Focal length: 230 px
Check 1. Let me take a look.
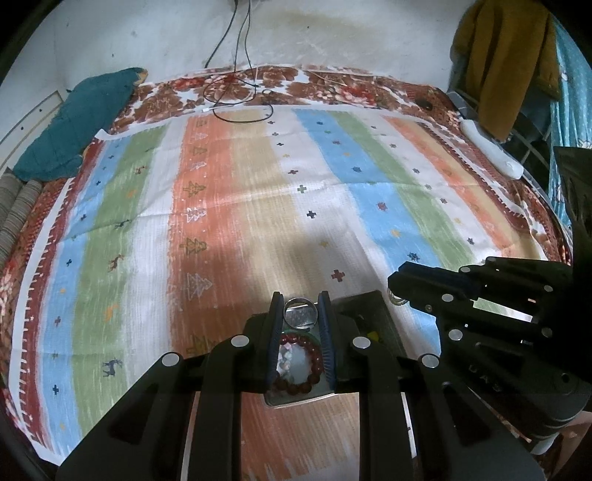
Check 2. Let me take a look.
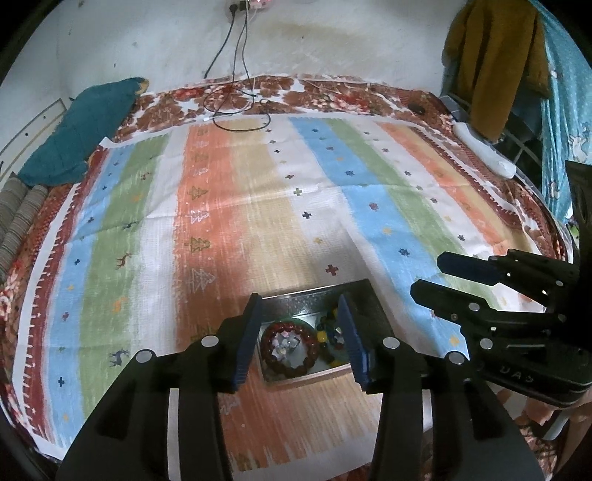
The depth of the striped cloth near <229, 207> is 39cm.
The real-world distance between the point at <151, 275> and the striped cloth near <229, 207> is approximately 18cm.
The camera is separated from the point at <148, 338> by 23cm.
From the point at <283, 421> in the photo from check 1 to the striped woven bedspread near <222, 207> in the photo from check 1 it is 32cm.
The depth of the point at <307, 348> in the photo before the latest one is 24cm.
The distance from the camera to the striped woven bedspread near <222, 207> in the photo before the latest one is 36cm.
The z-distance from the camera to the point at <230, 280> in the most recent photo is 30cm.
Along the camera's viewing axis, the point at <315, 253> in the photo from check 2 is 35cm out.
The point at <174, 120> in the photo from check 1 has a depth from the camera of 54cm.
